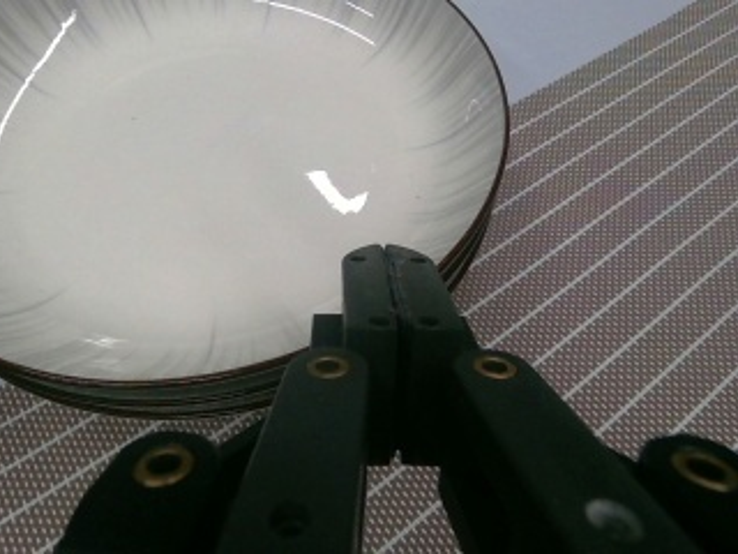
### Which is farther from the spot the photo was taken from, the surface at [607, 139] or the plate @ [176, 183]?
Of the pair the surface at [607, 139] and the plate @ [176, 183], the one farther out is the surface at [607, 139].

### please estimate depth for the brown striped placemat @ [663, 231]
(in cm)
The range from the camera to the brown striped placemat @ [663, 231] is 18.4 centimeters.

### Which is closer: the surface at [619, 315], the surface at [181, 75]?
Weighing the surface at [619, 315] against the surface at [181, 75] for camera distance, the nearer is the surface at [619, 315].

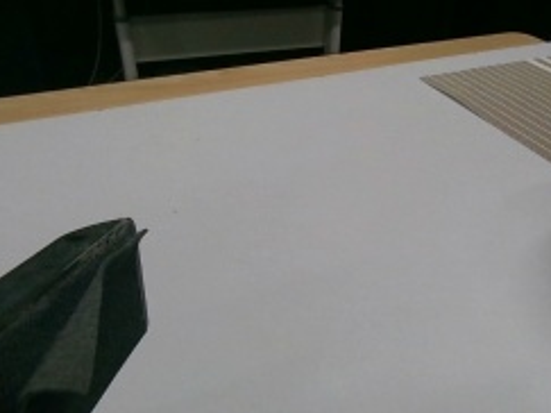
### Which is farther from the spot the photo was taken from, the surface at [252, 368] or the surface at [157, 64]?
Of the pair the surface at [252, 368] and the surface at [157, 64], the one farther out is the surface at [157, 64].

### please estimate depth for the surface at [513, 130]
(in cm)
The range from the camera to the surface at [513, 130] is 39.4 centimeters.

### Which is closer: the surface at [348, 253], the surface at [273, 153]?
Weighing the surface at [348, 253] against the surface at [273, 153] for camera distance, the nearer is the surface at [348, 253].

